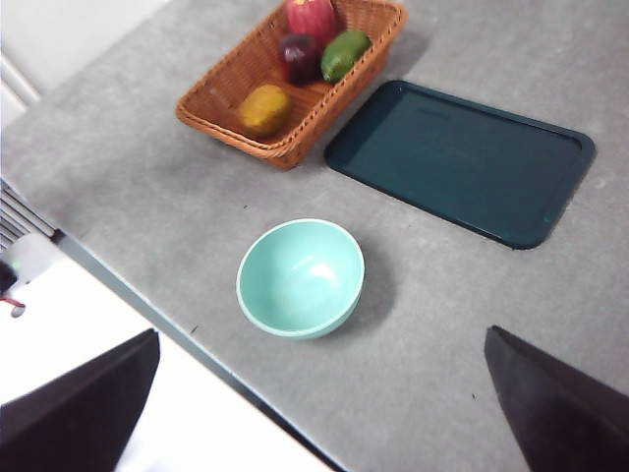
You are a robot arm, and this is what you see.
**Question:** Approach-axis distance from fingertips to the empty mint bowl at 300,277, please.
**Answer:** 0.30 m.

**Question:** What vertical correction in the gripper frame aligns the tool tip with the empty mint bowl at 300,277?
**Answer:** 0.13 m down.

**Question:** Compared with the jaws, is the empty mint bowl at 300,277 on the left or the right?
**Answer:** Left.

